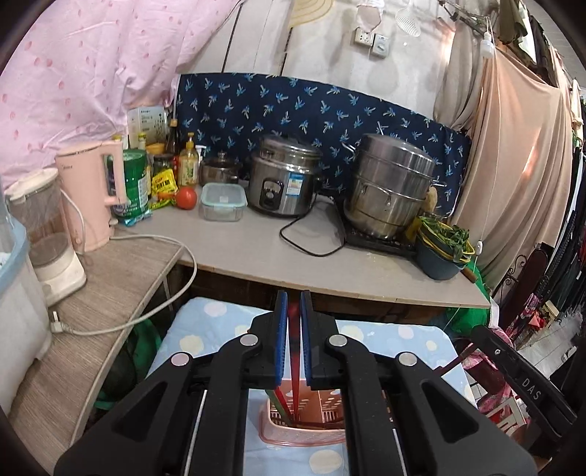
depth to the blue dotted tablecloth at 205,326: 405 mm
farther from viewpoint the rice cooker at 282,179 vs the grey counter at 256,249: The rice cooker
estimated 3D distance, the rice cooker at 282,179 to the grey counter at 256,249: 249 mm
